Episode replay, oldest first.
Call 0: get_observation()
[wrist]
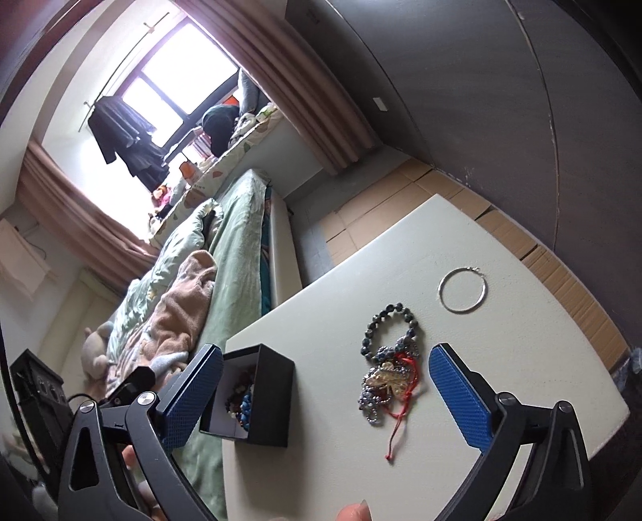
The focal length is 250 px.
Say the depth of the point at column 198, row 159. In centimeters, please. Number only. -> 203.7
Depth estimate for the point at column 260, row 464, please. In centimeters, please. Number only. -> 22.5
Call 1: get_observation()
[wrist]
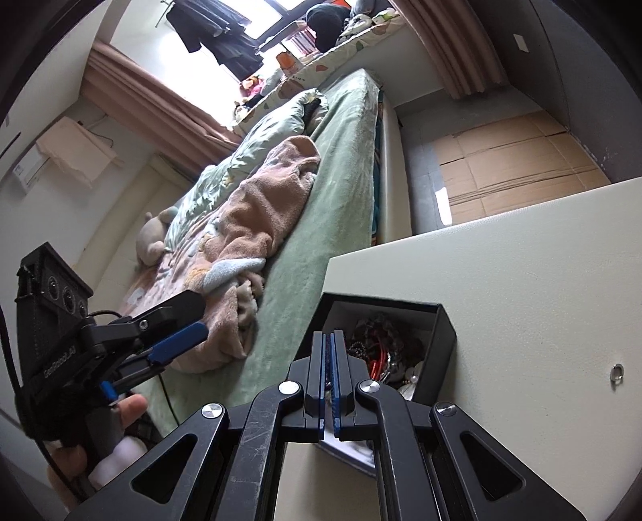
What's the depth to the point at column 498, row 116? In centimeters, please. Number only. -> 78.7
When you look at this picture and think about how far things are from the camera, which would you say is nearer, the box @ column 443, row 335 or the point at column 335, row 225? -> box @ column 443, row 335
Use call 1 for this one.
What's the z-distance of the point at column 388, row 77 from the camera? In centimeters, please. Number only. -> 109.0
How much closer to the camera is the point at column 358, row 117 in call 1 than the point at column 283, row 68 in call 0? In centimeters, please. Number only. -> 41.5
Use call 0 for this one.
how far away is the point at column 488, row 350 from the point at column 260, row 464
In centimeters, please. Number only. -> 27.5
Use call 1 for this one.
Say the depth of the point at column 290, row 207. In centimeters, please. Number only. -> 43.2
